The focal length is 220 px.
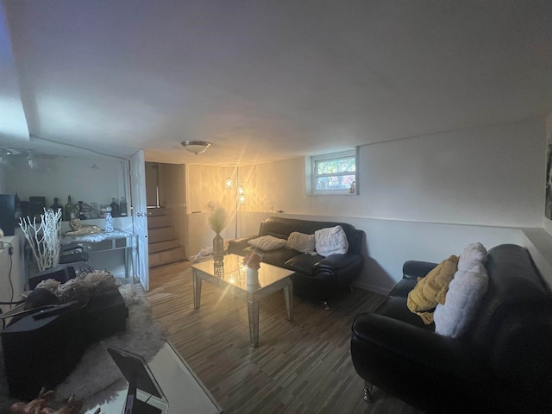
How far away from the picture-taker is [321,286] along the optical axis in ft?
8.69

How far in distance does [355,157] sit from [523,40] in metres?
2.45

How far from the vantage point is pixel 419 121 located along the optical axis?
7.09 ft

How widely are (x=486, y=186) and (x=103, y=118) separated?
153 inches

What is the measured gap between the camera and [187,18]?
81 cm

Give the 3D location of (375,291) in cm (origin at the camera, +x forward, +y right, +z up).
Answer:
(313, 142, -120)

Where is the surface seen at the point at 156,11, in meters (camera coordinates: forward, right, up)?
(0.77, -0.42, 0.69)

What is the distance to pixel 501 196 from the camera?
2361mm

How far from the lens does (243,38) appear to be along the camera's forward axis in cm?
92

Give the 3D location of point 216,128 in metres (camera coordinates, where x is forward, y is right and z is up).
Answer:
(2.19, -0.60, 0.79)

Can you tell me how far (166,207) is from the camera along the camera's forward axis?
527 cm

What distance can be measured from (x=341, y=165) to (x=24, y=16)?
140 inches

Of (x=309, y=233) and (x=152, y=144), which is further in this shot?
(x=309, y=233)

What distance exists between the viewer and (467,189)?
2543 mm

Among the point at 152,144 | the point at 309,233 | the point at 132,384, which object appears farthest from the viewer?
the point at 309,233

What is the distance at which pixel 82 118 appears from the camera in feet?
6.21

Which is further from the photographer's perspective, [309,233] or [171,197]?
[171,197]

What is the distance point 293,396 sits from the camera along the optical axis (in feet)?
5.03

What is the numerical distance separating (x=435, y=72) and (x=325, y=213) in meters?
2.76

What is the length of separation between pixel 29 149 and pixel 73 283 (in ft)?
9.28

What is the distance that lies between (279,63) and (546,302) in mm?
1575

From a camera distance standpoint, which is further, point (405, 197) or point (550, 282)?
point (405, 197)

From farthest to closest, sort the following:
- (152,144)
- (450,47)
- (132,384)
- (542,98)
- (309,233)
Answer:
(309,233), (152,144), (542,98), (450,47), (132,384)
